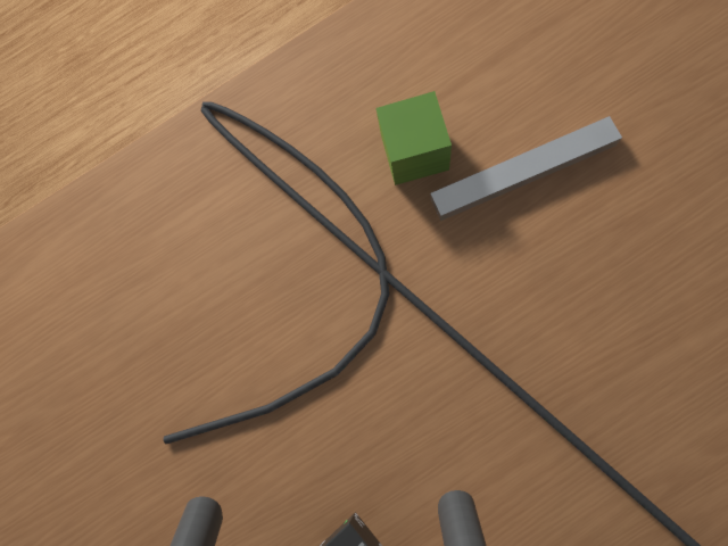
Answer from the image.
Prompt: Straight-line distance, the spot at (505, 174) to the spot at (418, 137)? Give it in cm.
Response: ~5.8 centimetres.

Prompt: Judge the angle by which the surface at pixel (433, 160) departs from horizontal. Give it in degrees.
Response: ~90°.

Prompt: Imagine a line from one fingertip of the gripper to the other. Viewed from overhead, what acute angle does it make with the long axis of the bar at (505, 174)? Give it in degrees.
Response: ~21°.

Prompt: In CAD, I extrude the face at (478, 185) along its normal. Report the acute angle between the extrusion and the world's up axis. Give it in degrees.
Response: ~0°.

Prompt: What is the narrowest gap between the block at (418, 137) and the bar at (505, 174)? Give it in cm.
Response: ~1.3 centimetres.

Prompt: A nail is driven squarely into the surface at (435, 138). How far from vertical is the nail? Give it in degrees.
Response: ~0°.

